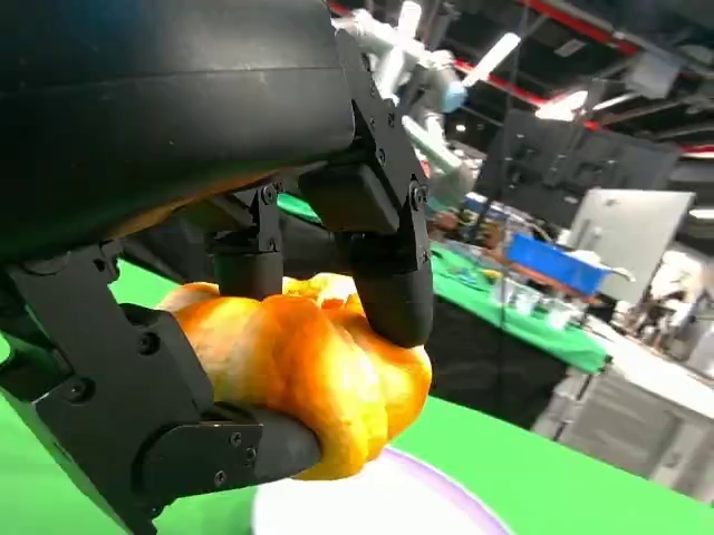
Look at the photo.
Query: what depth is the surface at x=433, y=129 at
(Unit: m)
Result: Approximately 1.81 m.
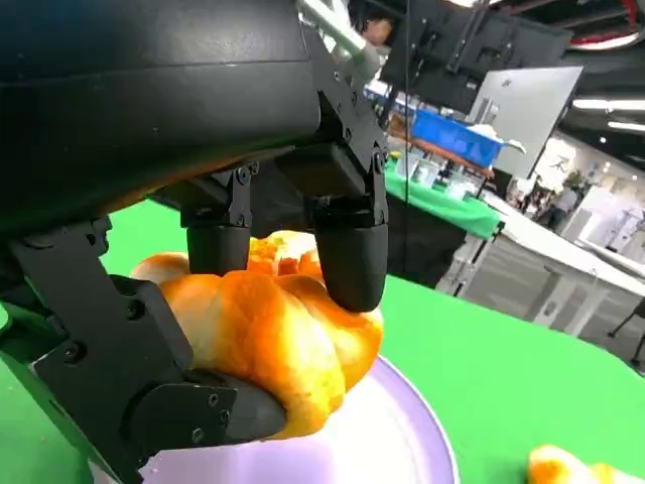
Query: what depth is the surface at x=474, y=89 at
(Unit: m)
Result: Approximately 2.21 m.
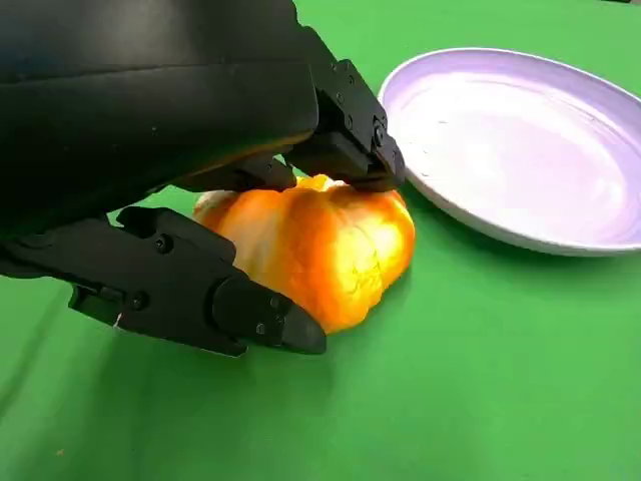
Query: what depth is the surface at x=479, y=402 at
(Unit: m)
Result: Approximately 0.16 m.
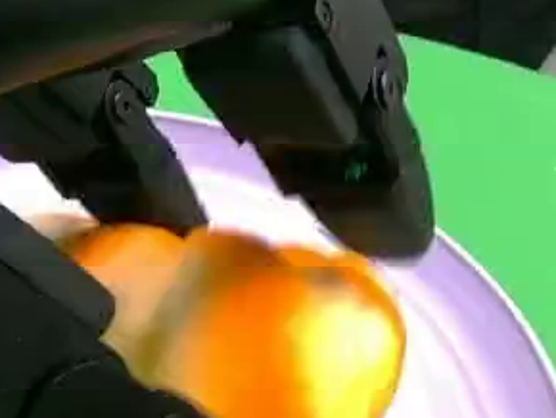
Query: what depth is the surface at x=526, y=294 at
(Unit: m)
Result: Approximately 0.29 m.
